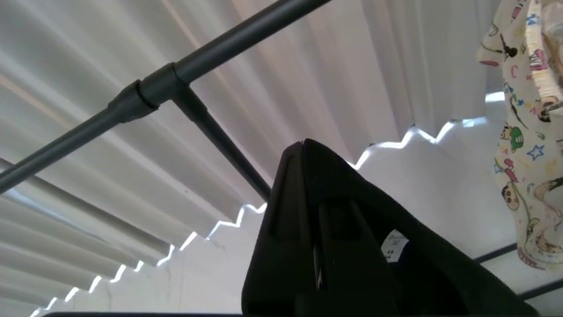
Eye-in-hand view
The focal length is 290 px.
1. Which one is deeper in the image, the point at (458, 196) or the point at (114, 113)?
point at (458, 196)
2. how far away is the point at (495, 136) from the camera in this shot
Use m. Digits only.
1.24
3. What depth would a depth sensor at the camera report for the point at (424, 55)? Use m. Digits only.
1.05
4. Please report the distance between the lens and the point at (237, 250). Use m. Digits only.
1.46
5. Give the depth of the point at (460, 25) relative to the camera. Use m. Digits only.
0.99
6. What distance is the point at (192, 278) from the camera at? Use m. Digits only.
1.50
